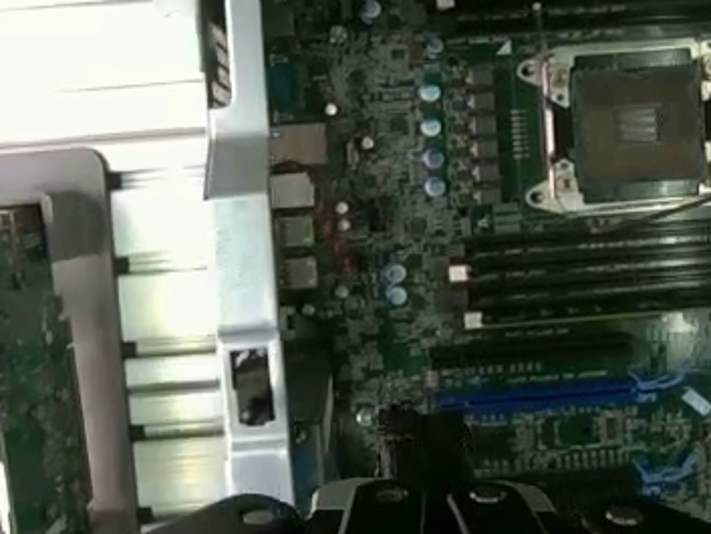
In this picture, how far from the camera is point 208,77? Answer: Approx. 0.213 m
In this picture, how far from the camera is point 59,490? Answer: Approx. 0.333 m
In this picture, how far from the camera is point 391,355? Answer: Approx. 0.358 m
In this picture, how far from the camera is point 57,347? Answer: Approx. 0.339 m
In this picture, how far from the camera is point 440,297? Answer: Approx. 0.354 m
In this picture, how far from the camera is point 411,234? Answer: Approx. 0.351 m
